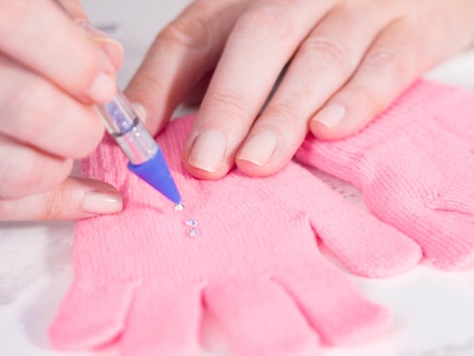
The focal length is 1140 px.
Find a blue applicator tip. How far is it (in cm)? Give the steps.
Pixel: (158, 176)
Edges: (145, 163), (181, 199)
Apparent size = √((181 − 145)² + (199 − 163)²) = 51 px
Physical size ≈ 1.8 cm
Distance from the camera = focal length × physical size / apparent size = 1140 × 1.8 / 51 = 40.2 cm
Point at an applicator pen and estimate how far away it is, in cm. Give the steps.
Pixel: (138, 147)
Edges: (109, 101), (179, 205)
Apparent size = √((179 − 109)² + (205 − 101)²) = 125 px
Physical size ≈ 4.2 cm
Distance from the camera = focal length × physical size / apparent size = 1140 × 4.2 / 125 = 38.3 cm
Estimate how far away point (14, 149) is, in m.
0.373
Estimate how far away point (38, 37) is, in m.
0.348
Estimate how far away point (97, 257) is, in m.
0.381
